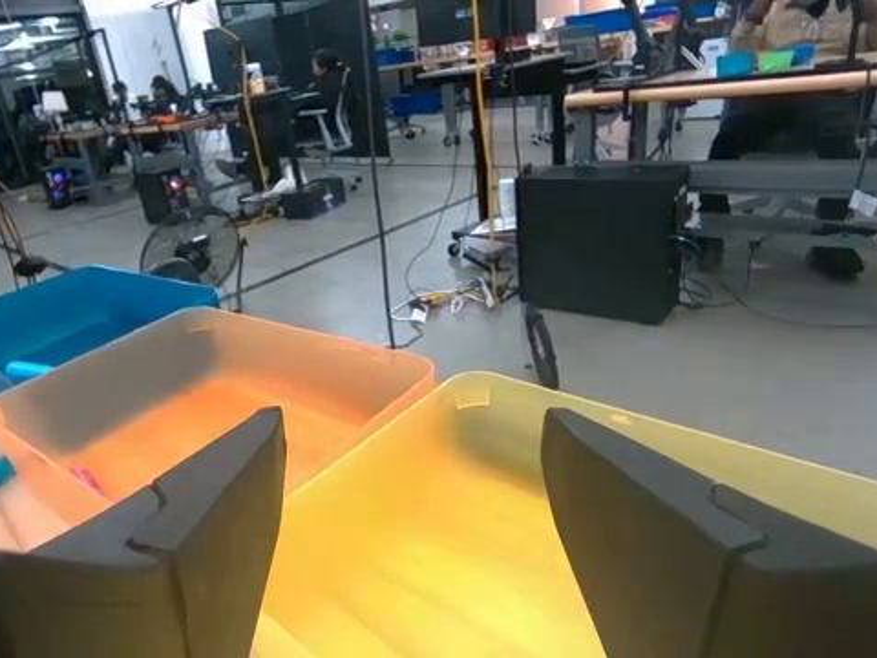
so is the translucent yellow plastic tray seen at (422, 569) left of the tool tip or what
Yes or no? No.
Looking down the gripper's axis, how far ahead of the tips is the translucent yellow plastic tray seen at (422, 569)? Answer in a sentence. Depth-wise, along the approach, the translucent yellow plastic tray seen at (422, 569) lies in front of the fingers by 6 in.
In the wrist camera, up or down from the end effector centerline, how far is the translucent yellow plastic tray seen at (422, 569)? Answer in a sentence. The TCP, moving up or down in the tool frame to center on the translucent yellow plastic tray seen at (422, 569), needs to go 6 in down.
